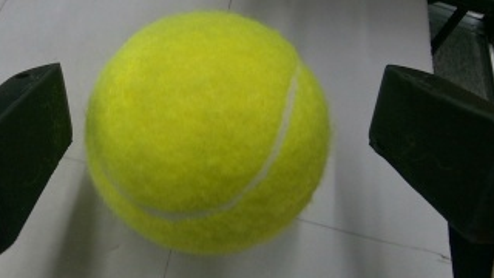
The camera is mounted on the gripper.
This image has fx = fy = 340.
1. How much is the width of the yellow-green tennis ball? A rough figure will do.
The yellow-green tennis ball: about 6 cm.
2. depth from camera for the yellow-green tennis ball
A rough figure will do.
Looks like 7 cm.
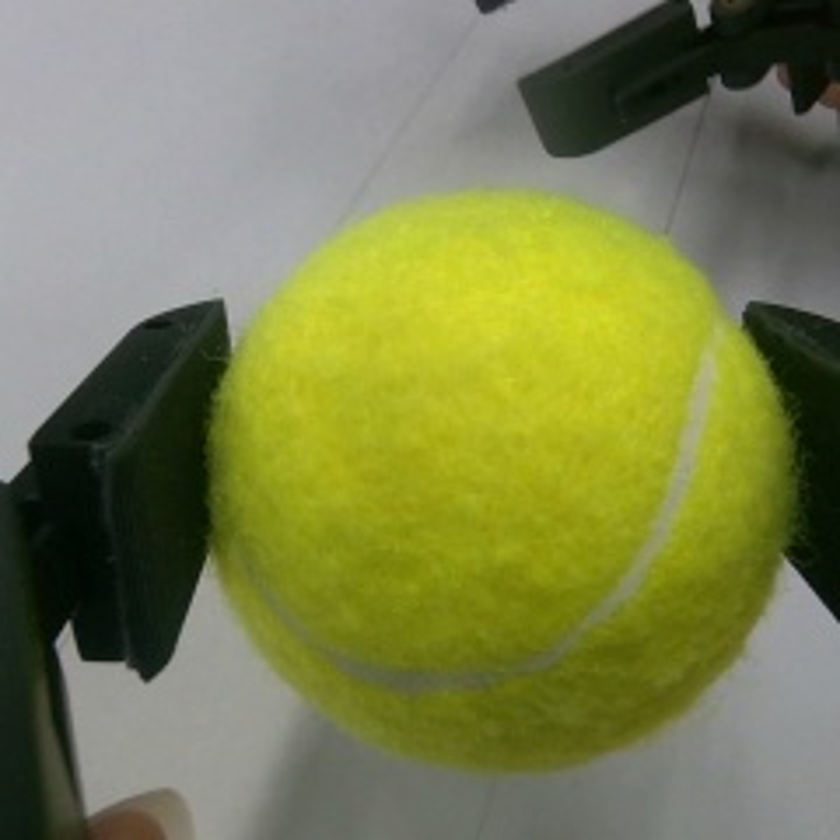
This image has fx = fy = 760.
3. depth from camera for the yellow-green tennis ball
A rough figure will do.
Looks like 8 cm.
